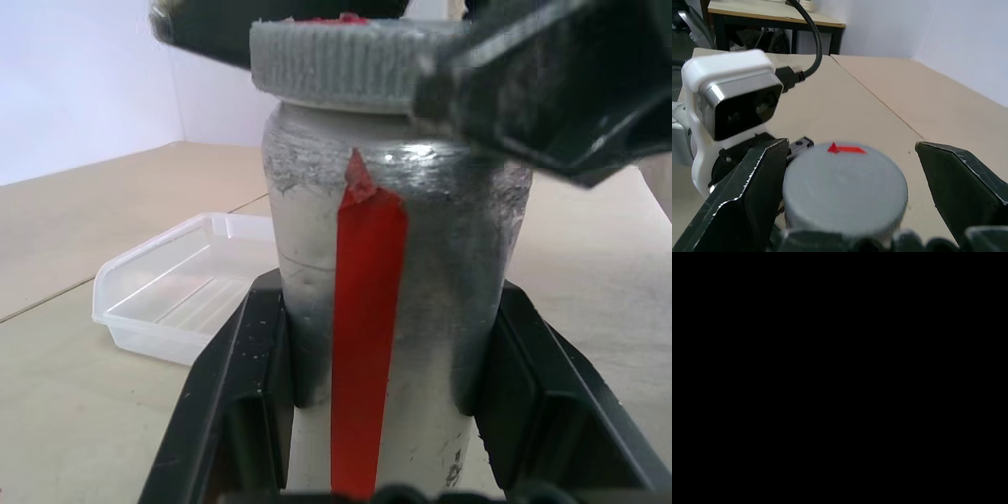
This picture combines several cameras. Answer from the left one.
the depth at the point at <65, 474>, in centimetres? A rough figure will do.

Close to 15 cm.

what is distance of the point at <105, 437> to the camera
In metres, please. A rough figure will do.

Close to 0.17 m.

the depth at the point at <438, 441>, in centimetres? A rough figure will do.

About 8 cm.

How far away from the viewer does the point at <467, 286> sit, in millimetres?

Looks like 62 mm.

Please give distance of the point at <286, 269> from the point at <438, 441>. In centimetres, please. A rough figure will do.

Best guess: 4 cm.

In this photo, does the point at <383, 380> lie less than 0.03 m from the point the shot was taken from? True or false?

false

